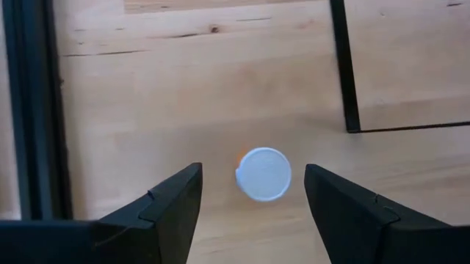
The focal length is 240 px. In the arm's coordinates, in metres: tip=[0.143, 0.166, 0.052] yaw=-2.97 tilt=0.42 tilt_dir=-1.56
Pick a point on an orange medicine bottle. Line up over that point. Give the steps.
Orange medicine bottle: at (263, 174)
Spot straight below the gripper: (256, 174)
Error right in the image ≈ 0.004 m
Error up in the image ≈ -0.001 m
Image right, in the arm's axes = (cos(yaw), sin(yaw)) = (cos(-2.97), sin(-2.97)) = (-0.985, -0.171)
Image up, in the arm's axes = (-sin(yaw), cos(yaw)) = (0.171, -0.985)
Move = error right × image right + error up × image up = 0.004 × (-0.985, -0.171) + (-0.001) × (0.171, -0.985) = (-0.004, 0.000) m
Goal = tip + move = (0.143, 0.166) + (-0.004, 0.000) = (0.139, 0.166) m
Distance to move = √((-0.004)² + 0.000²) = 0.004 m
Lined up to begin with (within 0.02 m)? 0.004 < 0.02, so yes
